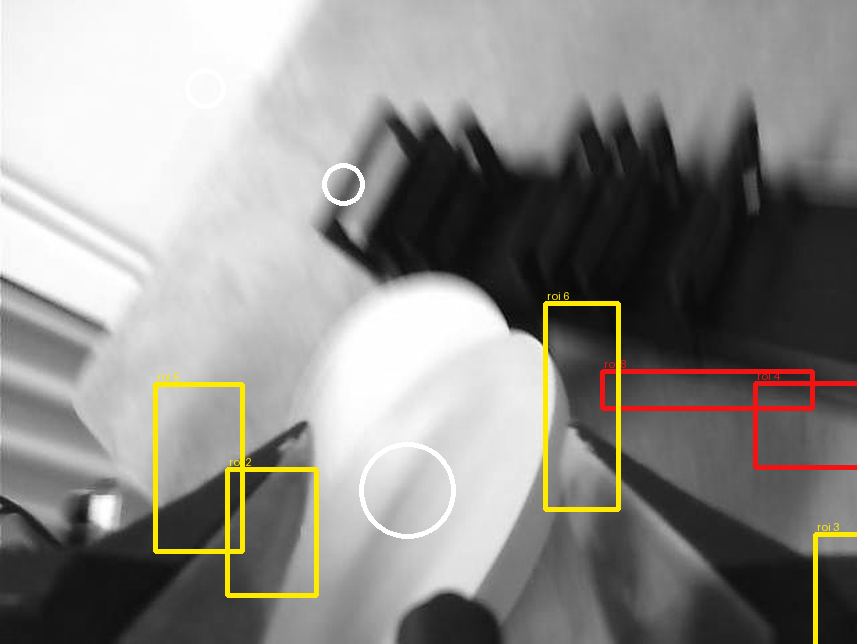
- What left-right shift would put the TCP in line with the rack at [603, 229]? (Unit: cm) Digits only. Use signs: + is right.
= 8.9
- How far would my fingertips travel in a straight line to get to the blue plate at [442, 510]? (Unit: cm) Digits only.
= 19.5
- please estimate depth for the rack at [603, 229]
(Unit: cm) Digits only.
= 32.6
